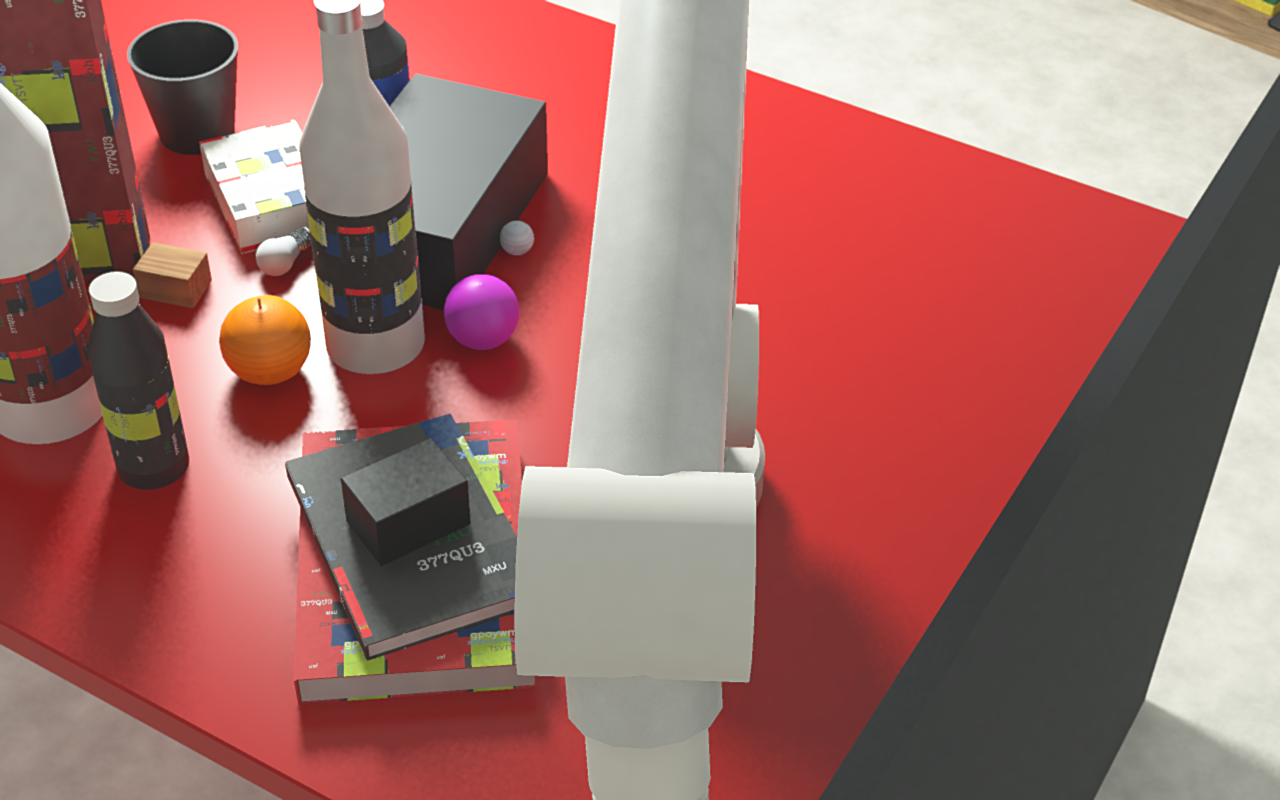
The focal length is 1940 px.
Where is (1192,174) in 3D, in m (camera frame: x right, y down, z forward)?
(0.756, -0.309, 2.658)

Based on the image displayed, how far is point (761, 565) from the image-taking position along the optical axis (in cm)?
132.7

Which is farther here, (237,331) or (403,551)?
(237,331)

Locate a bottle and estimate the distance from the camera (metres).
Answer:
(135,386), 1.304 metres

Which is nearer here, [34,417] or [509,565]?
[509,565]

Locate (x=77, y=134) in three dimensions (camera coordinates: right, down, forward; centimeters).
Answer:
(-41.6, -19.6, 143.5)

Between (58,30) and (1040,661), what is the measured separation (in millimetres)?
803

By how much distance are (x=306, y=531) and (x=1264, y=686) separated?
3.756ft

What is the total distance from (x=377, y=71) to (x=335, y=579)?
0.516m

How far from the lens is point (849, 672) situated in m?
1.261

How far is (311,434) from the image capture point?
137.7cm

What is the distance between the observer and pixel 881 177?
1.646m

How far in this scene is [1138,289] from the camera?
5.064 ft

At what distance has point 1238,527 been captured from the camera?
2182mm

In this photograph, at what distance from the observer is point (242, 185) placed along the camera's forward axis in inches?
61.77

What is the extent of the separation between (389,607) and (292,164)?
492 millimetres

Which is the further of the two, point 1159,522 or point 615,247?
point 1159,522

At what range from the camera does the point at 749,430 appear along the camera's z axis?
1.277 m
